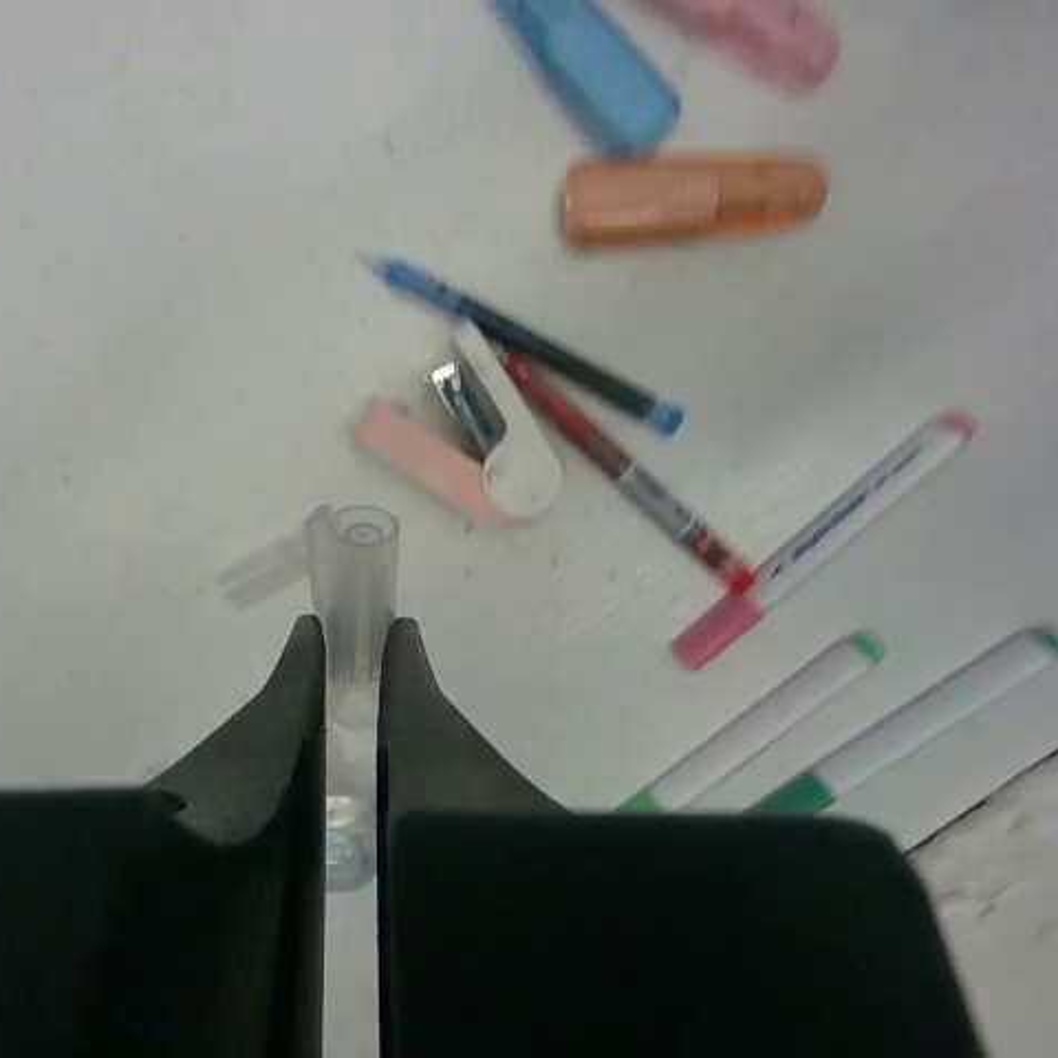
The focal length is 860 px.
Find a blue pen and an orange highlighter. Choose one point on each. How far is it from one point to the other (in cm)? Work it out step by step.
Blue pen: at (657, 413), depth ≈ 30.0 cm
Orange highlighter: at (677, 197), depth ≈ 28.7 cm
Offset across the image ≈ 7.1 cm
Depth offset = 30.0 − 28.7 = 1.3 cm
Straight-line distance = √(offset across the image² + depth offset²) = √(7.1² + 1.3²) = 7.2 cm
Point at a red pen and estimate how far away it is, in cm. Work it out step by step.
Pixel: (633, 479)
Edges: (503, 361), (749, 588)
Span in the image = √((749 − 503)² + (588 − 361)²) = 335 px
Actual span ≈ 11.9 cm
Depth = focal length × actual span ÷ span in the image = 860 × 11.9 ÷ 335 = 30.5 cm
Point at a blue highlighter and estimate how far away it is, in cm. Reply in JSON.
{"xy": [622, 100], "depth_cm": 28.4}
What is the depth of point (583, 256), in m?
0.299
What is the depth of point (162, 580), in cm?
31.2
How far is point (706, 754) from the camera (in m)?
0.307
